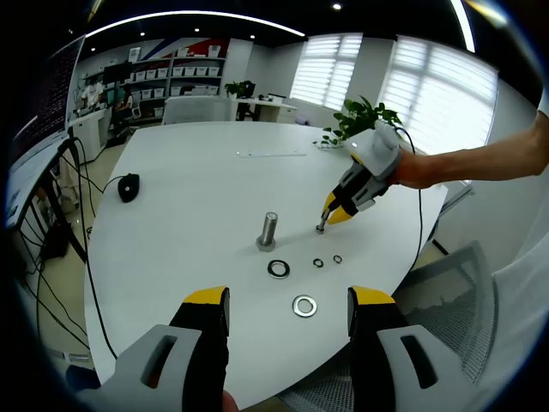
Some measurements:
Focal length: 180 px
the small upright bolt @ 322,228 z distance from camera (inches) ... 14
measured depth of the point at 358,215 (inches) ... 18
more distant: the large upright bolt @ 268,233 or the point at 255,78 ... point at 255,78
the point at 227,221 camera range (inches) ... 13
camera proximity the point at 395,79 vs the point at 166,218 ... point at 166,218
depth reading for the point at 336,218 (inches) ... 13
